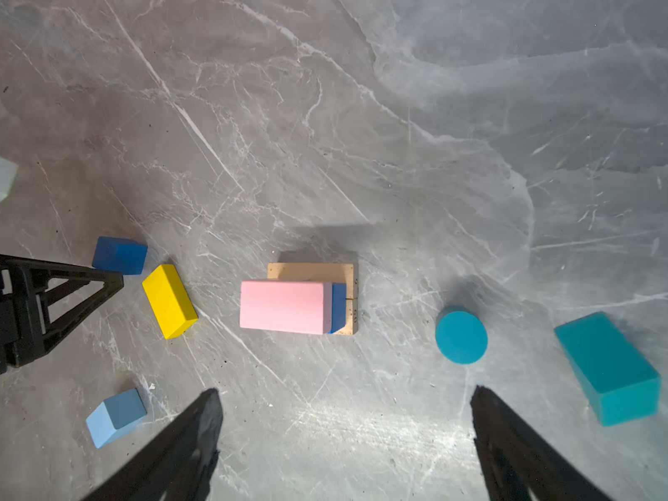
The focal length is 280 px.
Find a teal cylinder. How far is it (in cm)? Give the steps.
Pixel: (461, 335)
Opposite edges: (435, 334), (487, 334)
Apparent span = 487 − 435 = 52 px
Actual span ≈ 3.0 cm
Depth = focal length × actual span / apparent span = 280 × 3.0 / 52 = 16.2 cm
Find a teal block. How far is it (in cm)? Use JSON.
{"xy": [607, 368], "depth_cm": 15.5}
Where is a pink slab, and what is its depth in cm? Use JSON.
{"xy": [286, 305], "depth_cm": 17.7}
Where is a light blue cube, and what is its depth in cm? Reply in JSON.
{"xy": [115, 416], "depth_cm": 25.8}
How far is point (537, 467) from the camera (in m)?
0.064
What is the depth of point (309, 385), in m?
0.230
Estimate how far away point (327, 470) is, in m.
0.220
